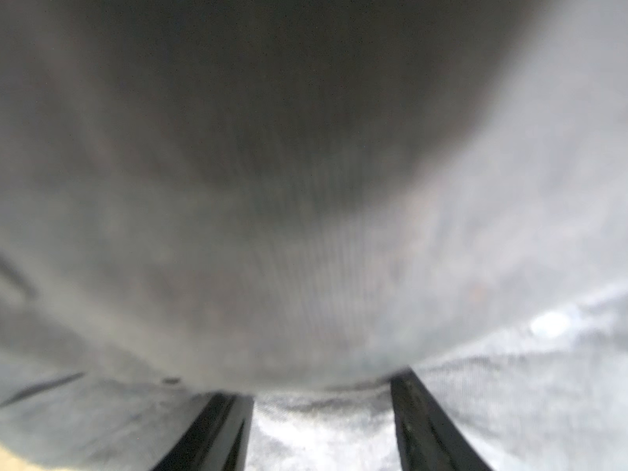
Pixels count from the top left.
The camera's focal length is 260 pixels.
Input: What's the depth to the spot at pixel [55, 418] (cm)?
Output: About 9.2 centimeters
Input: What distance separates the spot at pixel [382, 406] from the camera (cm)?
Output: About 10.2 centimeters
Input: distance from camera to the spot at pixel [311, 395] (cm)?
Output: About 9.8 centimeters
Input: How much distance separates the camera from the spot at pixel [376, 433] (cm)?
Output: About 10.6 centimeters
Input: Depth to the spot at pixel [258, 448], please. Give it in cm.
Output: About 10.6 centimeters
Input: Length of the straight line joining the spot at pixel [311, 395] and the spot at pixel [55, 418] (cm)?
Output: About 8.6 centimeters
